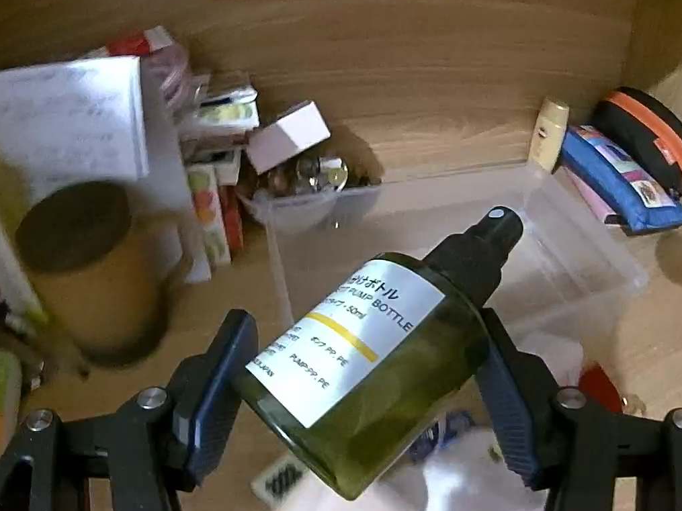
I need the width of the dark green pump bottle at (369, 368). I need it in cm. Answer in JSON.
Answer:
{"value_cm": 4.0}
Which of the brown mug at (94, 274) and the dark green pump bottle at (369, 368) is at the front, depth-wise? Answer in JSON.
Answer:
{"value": "dark green pump bottle"}
